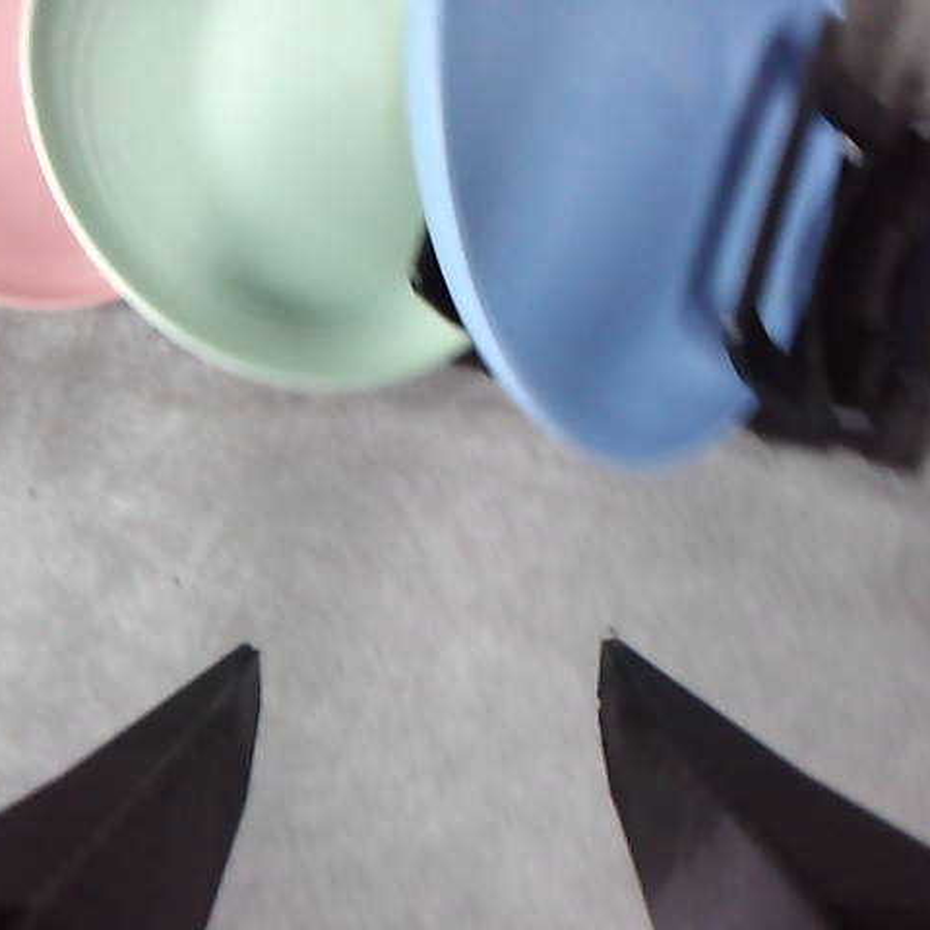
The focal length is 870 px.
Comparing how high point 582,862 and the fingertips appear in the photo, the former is lower.
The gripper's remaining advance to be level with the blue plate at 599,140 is 15.0 cm.
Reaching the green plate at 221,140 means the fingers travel 7.5 cm to the left, 6.6 cm up and 24.1 cm forward.
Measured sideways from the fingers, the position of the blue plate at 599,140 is 4.7 cm to the right.
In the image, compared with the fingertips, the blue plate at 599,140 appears higher.
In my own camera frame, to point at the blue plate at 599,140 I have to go up.
